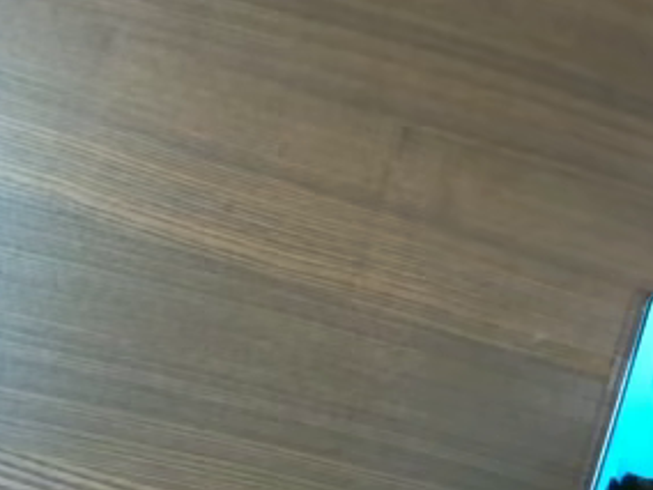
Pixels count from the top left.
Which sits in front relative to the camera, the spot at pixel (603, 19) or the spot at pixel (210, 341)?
the spot at pixel (210, 341)
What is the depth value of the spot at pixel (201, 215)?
38.8 centimetres
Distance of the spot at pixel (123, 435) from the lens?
36.3 centimetres
